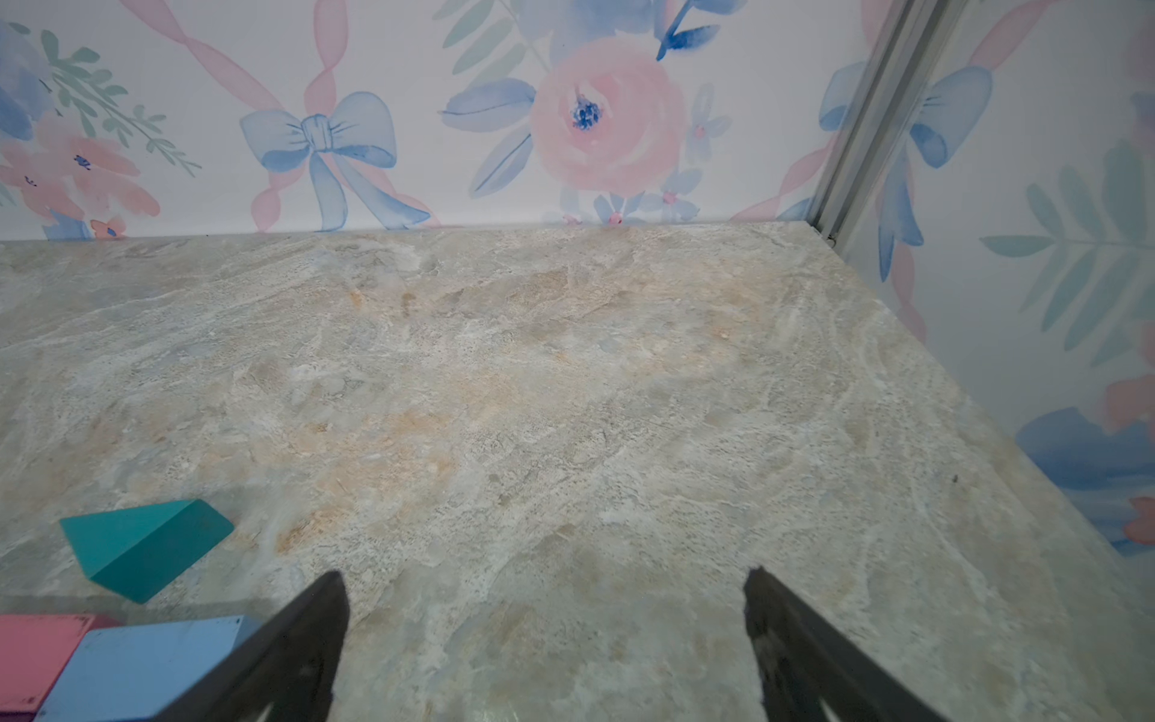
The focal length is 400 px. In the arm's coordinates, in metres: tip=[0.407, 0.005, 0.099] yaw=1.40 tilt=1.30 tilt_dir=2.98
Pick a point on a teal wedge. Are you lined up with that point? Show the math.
Teal wedge: at (147, 546)
Where the gripper would land if lowered straight down: (558, 688)
Gap right in the picture ≈ -0.176 m
Gap up in the picture ≈ 0.041 m
Picture right, in the arm's axes = (cos(yaw), sin(yaw)) = (cos(1.40), sin(1.40)) = (0.170, 0.985)
Picture up, in the arm's axes = (-sin(yaw), cos(yaw)) = (-0.985, 0.170)
Move = gap right × picture right + gap up × picture up = -0.176 × (0.170, 0.985) + 0.041 × (-0.985, 0.170) = (-0.070, -0.166) m
New position = tip + move = (0.407, 0.005) + (-0.070, -0.166) = (0.337, -0.161) m
Length of the move = √((-0.070)² + (-0.166)²) = 0.180 m
Lined up (within 0.02 m)? 0.180 ≥ 0.02, so no
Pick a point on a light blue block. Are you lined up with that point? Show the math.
Light blue block: at (144, 662)
Where the gripper would land if lowered straight down: (558, 688)
Gap right in the picture ≈ -0.156 m
Gap up in the picture ≈ 0.004 m
Picture right, in the arm's axes = (cos(yaw), sin(yaw)) = (cos(1.40), sin(1.40)) = (0.170, 0.985)
Picture up, in the arm's axes = (-sin(yaw), cos(yaw)) = (-0.985, 0.170)
Move = gap right × picture right + gap up × picture up = -0.156 × (0.170, 0.985) + 0.004 × (-0.985, 0.170) = (-0.030, -0.153) m
New position = tip + move = (0.407, 0.005) + (-0.030, -0.153) = (0.377, -0.148) m
Length of the move = √((-0.030)² + (-0.153)²) = 0.156 m
Lined up (within 0.02 m)? 0.156 ≥ 0.02, so no
